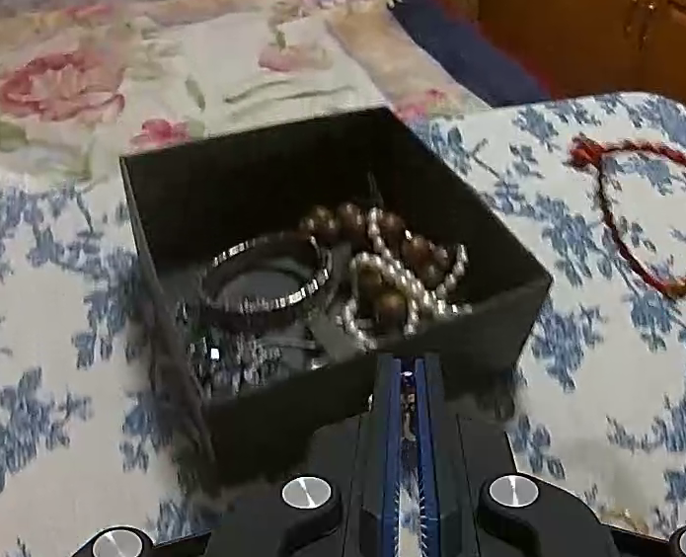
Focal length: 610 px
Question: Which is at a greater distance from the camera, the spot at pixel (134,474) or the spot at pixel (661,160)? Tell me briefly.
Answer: The spot at pixel (661,160) is further away.

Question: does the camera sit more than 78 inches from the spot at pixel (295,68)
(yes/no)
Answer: no

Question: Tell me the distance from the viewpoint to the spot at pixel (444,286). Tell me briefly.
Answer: Close to 9.6 inches.

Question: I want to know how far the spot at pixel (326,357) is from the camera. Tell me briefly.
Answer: About 8.9 inches from the camera.

